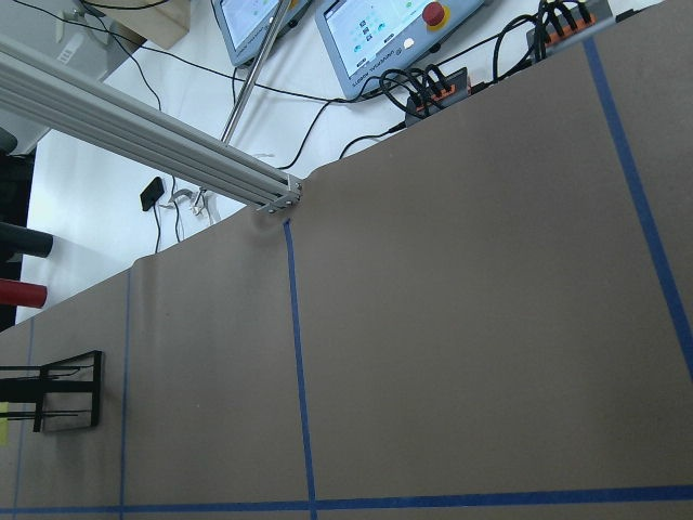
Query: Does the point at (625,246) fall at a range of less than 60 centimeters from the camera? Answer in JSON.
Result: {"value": true}
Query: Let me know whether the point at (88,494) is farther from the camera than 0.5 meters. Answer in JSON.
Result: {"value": true}
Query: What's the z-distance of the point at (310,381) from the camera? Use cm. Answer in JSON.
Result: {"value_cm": 59.6}
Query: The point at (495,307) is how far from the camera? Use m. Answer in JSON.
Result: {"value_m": 0.475}
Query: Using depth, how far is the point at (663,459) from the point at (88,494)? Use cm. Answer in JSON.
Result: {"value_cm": 86.2}
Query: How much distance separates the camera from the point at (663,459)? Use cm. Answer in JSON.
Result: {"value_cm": 37.1}
